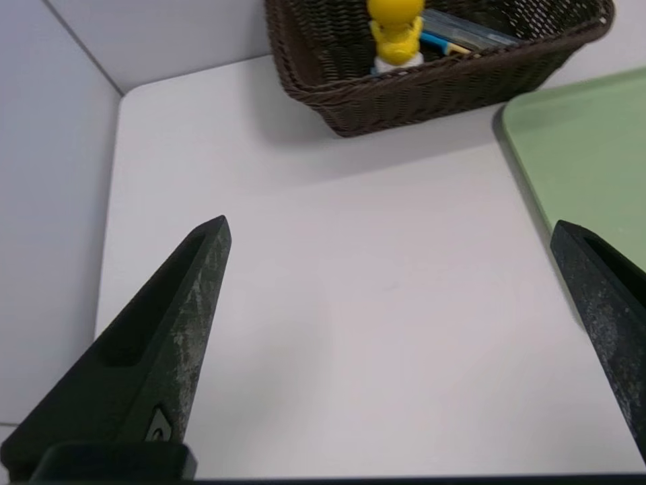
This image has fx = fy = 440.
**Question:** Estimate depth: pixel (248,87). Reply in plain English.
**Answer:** I'd estimate 53.6 centimeters.

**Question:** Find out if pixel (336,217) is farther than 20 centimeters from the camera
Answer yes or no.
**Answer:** Yes

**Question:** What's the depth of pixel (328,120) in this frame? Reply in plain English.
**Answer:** Depth: 43.8 centimeters.

